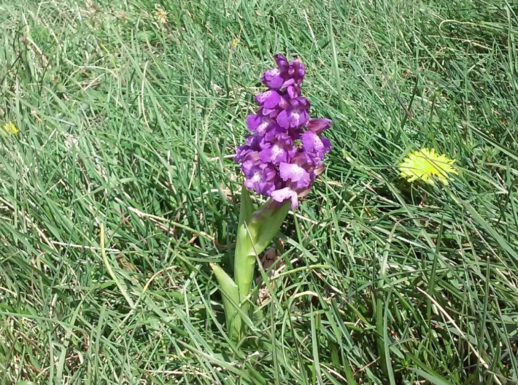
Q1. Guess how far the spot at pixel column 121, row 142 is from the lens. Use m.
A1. About 0.534 metres.

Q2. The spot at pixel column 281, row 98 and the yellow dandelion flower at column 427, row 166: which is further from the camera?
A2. The yellow dandelion flower at column 427, row 166.

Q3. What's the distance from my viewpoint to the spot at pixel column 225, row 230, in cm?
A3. About 48.4 centimetres.

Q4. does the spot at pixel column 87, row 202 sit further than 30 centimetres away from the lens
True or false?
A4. True.

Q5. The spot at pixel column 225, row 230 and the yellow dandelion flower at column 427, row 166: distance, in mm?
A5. About 126 millimetres.

